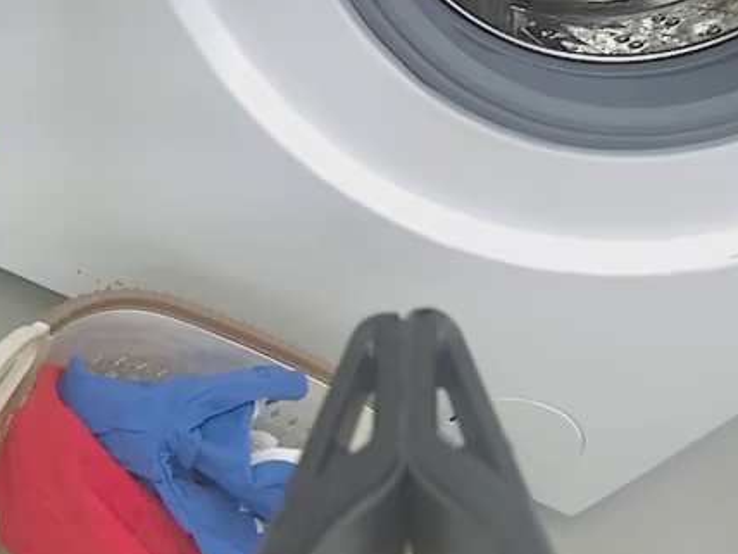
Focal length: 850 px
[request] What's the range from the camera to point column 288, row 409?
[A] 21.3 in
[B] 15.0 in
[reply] A
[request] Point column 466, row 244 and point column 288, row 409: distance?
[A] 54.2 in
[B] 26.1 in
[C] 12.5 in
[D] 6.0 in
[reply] D
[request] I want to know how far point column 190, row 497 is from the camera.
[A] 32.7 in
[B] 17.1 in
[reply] B
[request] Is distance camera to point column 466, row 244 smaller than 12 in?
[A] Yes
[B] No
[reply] B
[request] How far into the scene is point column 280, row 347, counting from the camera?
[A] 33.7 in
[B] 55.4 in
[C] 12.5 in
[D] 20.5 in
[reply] D
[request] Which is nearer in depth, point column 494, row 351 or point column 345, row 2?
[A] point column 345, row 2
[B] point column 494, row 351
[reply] A
